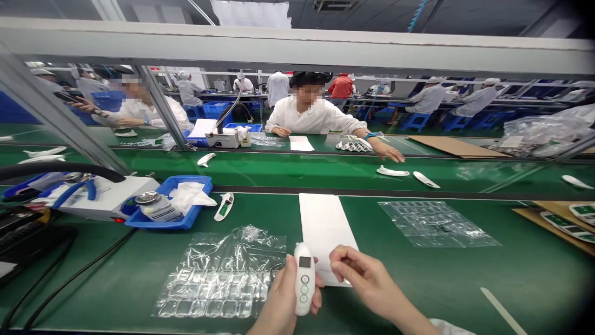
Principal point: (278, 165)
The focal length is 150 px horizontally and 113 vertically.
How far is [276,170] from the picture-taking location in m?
1.041

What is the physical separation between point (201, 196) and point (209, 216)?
7.6 cm

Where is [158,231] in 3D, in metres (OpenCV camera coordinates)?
(-0.311, 0.227, 0.376)

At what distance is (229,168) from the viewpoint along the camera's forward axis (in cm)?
94.9

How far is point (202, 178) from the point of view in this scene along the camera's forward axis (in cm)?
49.1

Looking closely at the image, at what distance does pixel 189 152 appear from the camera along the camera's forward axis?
822 mm

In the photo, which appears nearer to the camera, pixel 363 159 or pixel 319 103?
pixel 363 159

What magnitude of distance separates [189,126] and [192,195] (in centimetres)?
72.7

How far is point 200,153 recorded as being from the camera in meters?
0.815

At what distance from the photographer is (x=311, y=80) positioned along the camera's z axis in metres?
0.689

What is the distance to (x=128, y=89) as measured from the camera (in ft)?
2.664

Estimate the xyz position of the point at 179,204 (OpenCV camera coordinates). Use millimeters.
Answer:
(-290, 153, 428)

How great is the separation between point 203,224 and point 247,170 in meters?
0.613

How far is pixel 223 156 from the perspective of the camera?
0.886 meters

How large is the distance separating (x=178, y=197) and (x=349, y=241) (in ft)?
1.672

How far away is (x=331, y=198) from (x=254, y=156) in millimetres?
624

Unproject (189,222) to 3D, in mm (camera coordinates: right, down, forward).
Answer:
(-227, 194, 372)

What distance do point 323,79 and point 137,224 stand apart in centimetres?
98.6

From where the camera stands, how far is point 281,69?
264.3 cm
